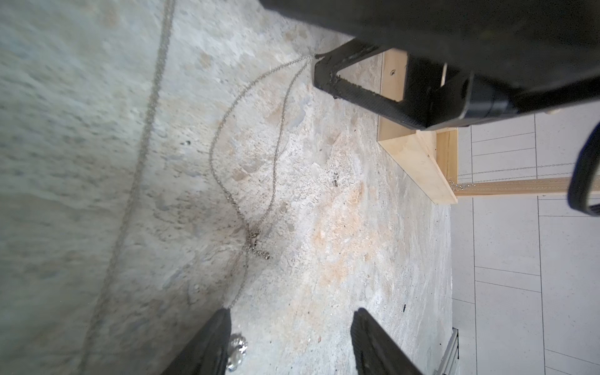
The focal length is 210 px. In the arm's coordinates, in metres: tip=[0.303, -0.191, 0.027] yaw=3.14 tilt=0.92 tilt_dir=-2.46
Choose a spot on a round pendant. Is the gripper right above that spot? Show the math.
Round pendant: at (237, 348)
Where the gripper would land: (259, 300)
Error right in the image ≈ -0.014 m
Error up in the image ≈ -0.017 m
Image right, in the arm's axes = (cos(yaw), sin(yaw)) = (cos(3.14), sin(3.14)) = (-1.000, 0.002)
Image up, in the arm's axes = (-sin(yaw), cos(yaw)) = (-0.002, -1.000)
Move = error right × image right + error up × image up = -0.014 × (-1.000, 0.002) + (-0.017) × (-0.002, -1.000) = (0.014, 0.017) m
New position = tip + move = (0.303, -0.191) + (0.014, 0.017) = (0.317, -0.174) m
Distance to move = √(0.014² + 0.017²) = 0.022 m
Lined up (within 0.02 m)? 0.022 ≥ 0.02, so no
